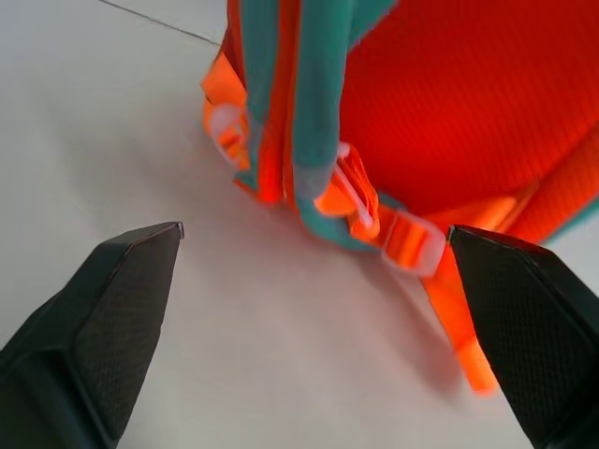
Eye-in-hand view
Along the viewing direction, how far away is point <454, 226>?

About 10.5 centimeters.

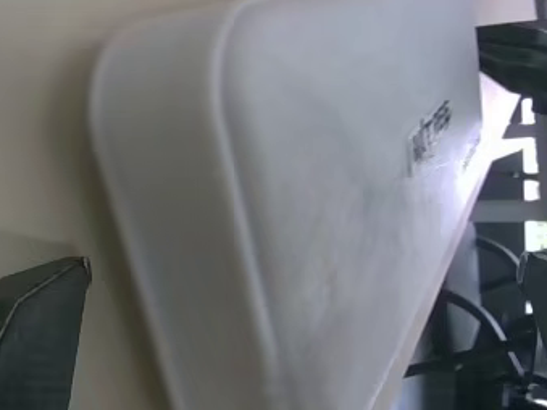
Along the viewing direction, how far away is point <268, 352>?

About 9.3 centimeters.

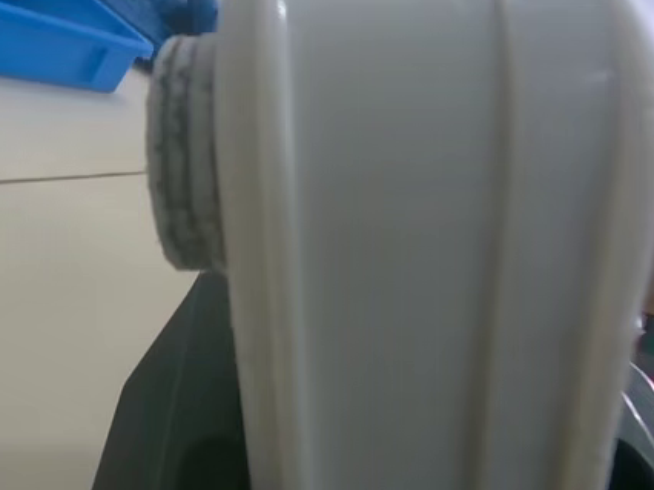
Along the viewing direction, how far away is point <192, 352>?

About 6.8 centimeters.

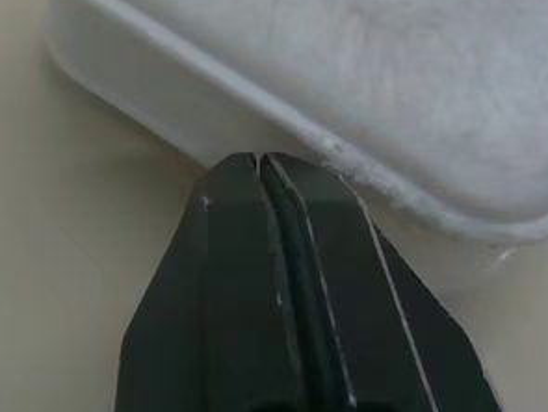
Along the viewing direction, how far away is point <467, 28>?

About 10.5 centimeters.

